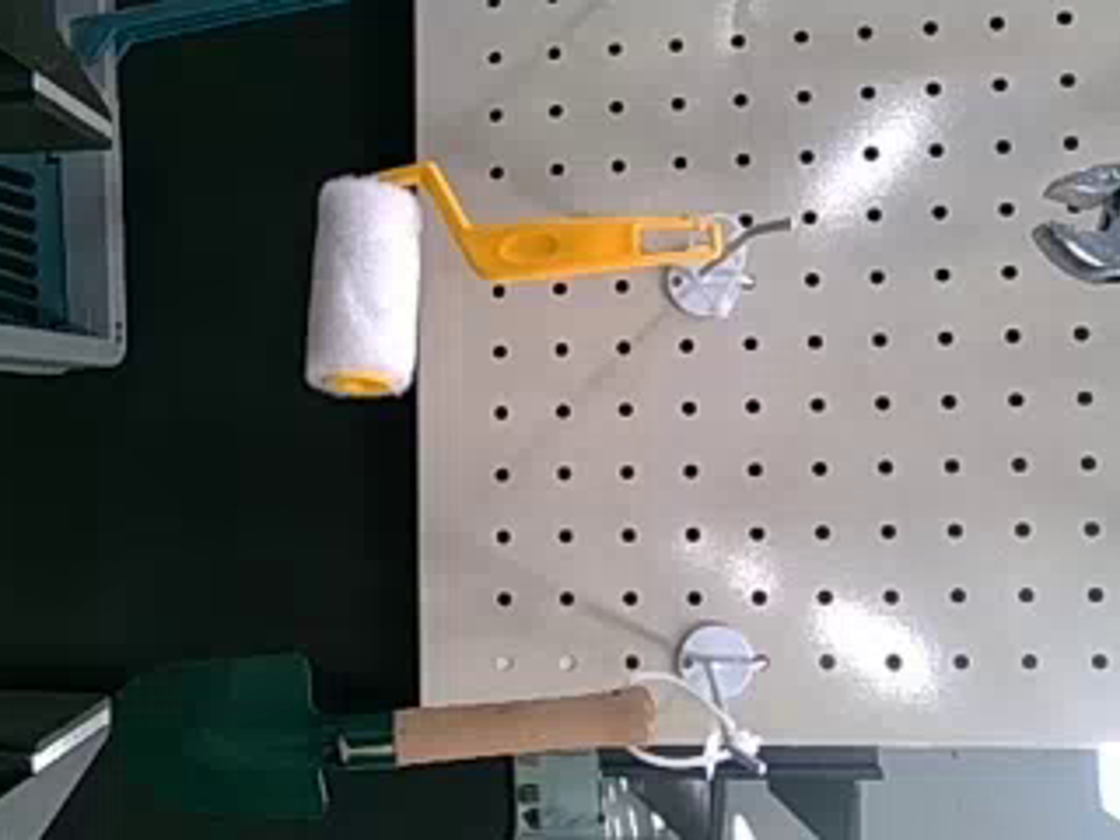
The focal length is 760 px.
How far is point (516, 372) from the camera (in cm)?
35.6
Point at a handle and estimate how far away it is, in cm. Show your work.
Position in the image: (488, 729)
Edge pixels: (398, 738), (652, 714)
Apparent span = √((652 - 398)² + (738 - 714)²) = 255 px
Real span ≈ 8.7 cm
Depth = focal length · real span / apparent span = 760 · 8.7 / 255 = 25.9 cm
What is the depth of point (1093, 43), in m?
0.340
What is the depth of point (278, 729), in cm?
26.7
